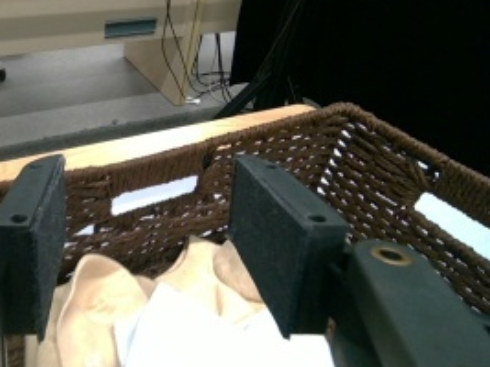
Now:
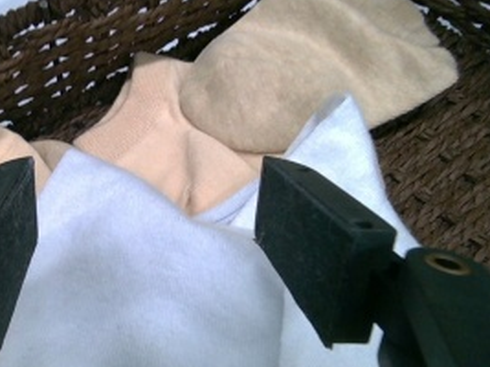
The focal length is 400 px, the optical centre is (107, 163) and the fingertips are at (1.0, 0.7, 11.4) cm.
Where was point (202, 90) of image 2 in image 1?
[226, 262]
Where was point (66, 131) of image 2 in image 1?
[147, 273]
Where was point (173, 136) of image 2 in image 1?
[210, 285]
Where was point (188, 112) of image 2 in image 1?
[218, 273]
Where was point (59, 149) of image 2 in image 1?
[147, 282]
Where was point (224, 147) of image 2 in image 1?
[238, 295]
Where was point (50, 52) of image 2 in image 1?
[151, 229]
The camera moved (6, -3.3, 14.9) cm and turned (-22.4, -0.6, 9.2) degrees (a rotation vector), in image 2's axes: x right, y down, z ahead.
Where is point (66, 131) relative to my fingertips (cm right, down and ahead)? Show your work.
In image 1: (147, 273)
Lens distortion: small
With the camera's turn undone = (147, 273) rotated by (22.4, 0.6, -9.2) degrees = (154, 106)
Disparity in x = 154 - 66 = 88 px
Pixels from centre = 154 - 107 = 47 px
Depth = (focal length × move right - pixels from centre × move ahead) / disparity = (400 × 6 - 47 × 14.9) / 88 = (2400 - 700.3) / 88 = 1699.7 / 88 = 19.3 cm
Right of the camera = (x - centre x) × depth / focal length = (66 - 107) × 19.3 / 400 = -2.0 cm
Down from the camera = (y - centre y) × depth / focal length = (131 - 163) × 19.3 / 400 = -1.5 cm
Offset = (right, down, depth) - fingertips = (-2.0, -1.5, 19.3) - (1.0, 0.7, 11.4) = (-3.0, -2.2, 7.9) cm
Would the fingertips close on that exact spot? no
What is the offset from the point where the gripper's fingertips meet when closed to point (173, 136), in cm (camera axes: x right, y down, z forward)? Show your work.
In image 1: (210, 285)
Lens distortion: small
With the camera's turn undone = (210, 285) rotated by (22.4, 0.6, -9.2) degrees = (216, 108)
Disparity in x = 216 - 173 = 43 px
Pixels from centre = 216 - 107 = 109 px
Depth = (focal length × move right - pixels from centre × move ahead) / disparity = (400 × 6 - 109 × 14.9) / 43 = (2400 - 1624.1) / 43 = 775.9 / 43 = 18.0 cm
Right of the camera = (x - centre x) × depth / focal length = (173 - 107) × 18.0 / 400 = 3.0 cm
Down from the camera = (y - centre y) × depth / focal length = (136 - 163) × 18.0 / 400 = -1.2 cm
Offset = (right, down, depth) - fingertips = (3.0, -1.2, 18.0) - (1.0, 0.7, 11.4) = (2.0, -1.9, 6.6) cm
Would the fingertips close on that exact spot? no
